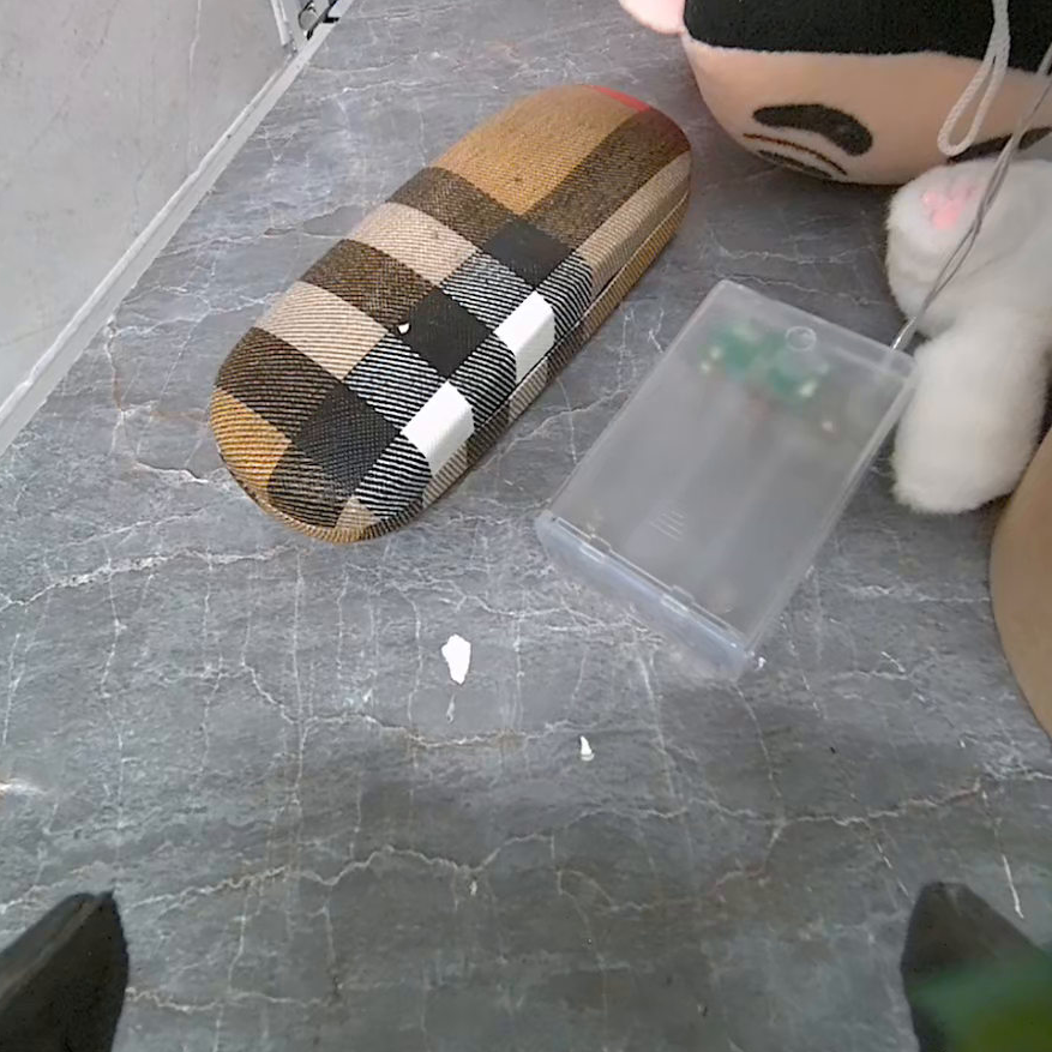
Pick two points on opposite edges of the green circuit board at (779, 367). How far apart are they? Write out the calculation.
Physical size ≈ 3.1 cm
Opposite edges: (710, 337), (823, 386)
Apparent size = √((823 - 710)² + (386 - 337)²) = 123 px
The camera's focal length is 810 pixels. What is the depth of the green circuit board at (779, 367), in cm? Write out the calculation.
Depth = focal length · physical size / apparent size = 810 · 3.1 / 123 = 20.4 cm
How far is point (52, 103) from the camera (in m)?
0.319
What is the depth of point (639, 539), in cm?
18.7
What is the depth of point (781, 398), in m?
0.204
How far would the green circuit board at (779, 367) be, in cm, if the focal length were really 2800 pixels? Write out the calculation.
Depth = focal length · physical size / apparent size = 2800 · 3.1 / 123 = 70.6 cm
